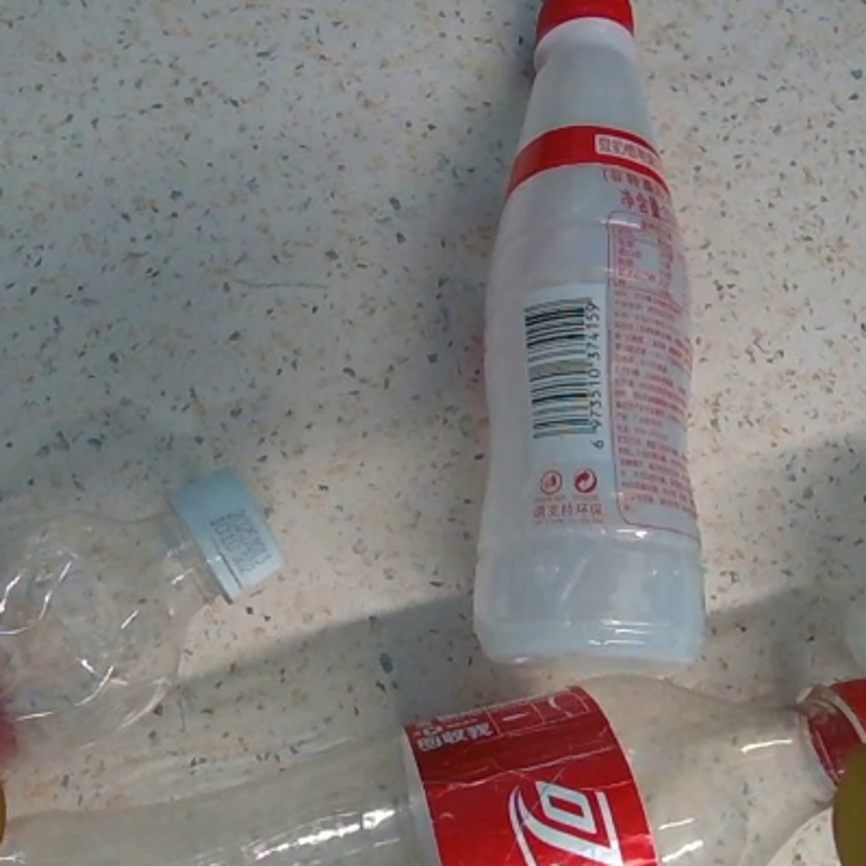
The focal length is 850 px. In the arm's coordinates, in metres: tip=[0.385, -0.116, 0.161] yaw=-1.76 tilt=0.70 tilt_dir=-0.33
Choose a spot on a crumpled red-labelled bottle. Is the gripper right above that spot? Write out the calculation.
Crumpled red-labelled bottle: at (521, 847)
Spot straight below the gripper: (359, 711)
Error right in the image: about 0.031 m
Error up in the image: about -0.025 m
Image right, in the arm's axes = (cos(yaw), sin(yaw)) = (cos(-1.76), sin(-1.76)) = (-0.188, -0.982)
Image up, in the arm's axes = (-sin(yaw), cos(yaw)) = (0.982, -0.188)
Move = error right * image right + error up * image up = 0.031 * (-0.188, -0.982) + (-0.025) * (0.982, -0.188) = (-0.030, -0.026) m
Goal = tip + move = (0.385, -0.116) + (-0.030, -0.026) = (0.355, -0.142) m
Distance to move = sqrt((-0.030)^2 + (-0.026)^2) = 0.040 m
Lined up (within 0.02 m)? 0.040 >= 0.02, so no
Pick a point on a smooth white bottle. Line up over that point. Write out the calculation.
Smooth white bottle: at (589, 389)
Spot straight below the gripper: (359, 711)
Error right in the image: about 0.051 m
Error up in the image: about 0.076 m
Image right, in the arm's axes = (cos(yaw), sin(yaw)) = (cos(-1.76), sin(-1.76)) = (-0.188, -0.982)
Image up, in the arm's axes = (-sin(yaw), cos(yaw)) = (0.982, -0.188)
Move = error right * image right + error up * image up = 0.051 * (-0.188, -0.982) + 0.076 * (0.982, -0.188) = (0.065, -0.064) m
Goal = tip + move = (0.385, -0.116) + (0.065, -0.064) = (0.450, -0.180) m
Distance to move = sqrt(0.065^2 + (-0.064)^2) = 0.091 m
Lined up already (within 0.02 m)? 0.091 >= 0.02, so no
